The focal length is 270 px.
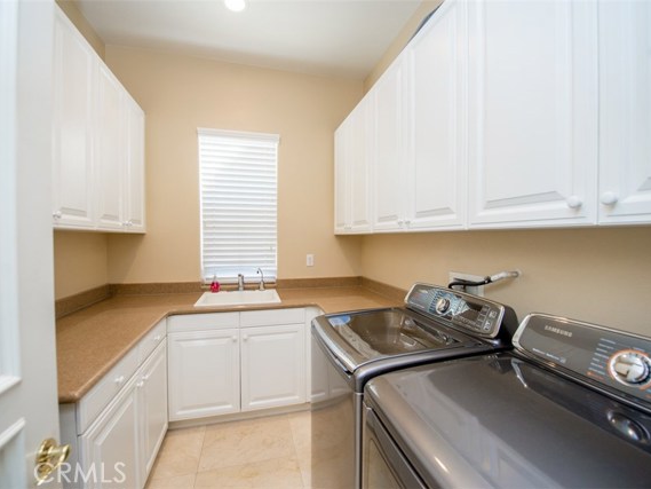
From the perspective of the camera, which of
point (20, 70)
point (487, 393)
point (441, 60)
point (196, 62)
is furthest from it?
point (196, 62)

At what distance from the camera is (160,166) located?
226 cm

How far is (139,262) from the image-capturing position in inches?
87.9

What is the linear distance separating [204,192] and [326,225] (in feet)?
3.73

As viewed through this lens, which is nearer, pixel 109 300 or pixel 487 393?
pixel 487 393

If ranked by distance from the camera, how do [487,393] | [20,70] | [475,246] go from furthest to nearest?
[475,246]
[487,393]
[20,70]

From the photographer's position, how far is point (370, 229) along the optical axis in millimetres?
1842

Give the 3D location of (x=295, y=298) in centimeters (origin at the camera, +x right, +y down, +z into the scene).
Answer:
(-24, 43, 216)

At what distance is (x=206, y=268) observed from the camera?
2374 mm

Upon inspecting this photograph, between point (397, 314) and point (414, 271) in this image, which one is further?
point (414, 271)

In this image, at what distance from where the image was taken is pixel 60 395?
2.73ft

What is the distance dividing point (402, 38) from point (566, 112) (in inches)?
69.4

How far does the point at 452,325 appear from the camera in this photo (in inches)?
45.2

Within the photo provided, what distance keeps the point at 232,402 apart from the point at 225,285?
3.06 ft

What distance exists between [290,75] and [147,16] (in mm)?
1103

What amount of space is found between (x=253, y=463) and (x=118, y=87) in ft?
8.19

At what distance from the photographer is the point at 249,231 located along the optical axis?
2.47 metres

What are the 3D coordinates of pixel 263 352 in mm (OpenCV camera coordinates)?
(-447, 776, 1935)

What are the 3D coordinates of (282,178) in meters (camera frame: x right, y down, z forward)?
(-0.41, -0.62, 2.50)

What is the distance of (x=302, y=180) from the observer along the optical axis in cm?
255

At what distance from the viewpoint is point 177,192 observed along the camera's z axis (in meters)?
2.30

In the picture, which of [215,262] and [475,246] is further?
[215,262]

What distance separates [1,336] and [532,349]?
1.26 metres
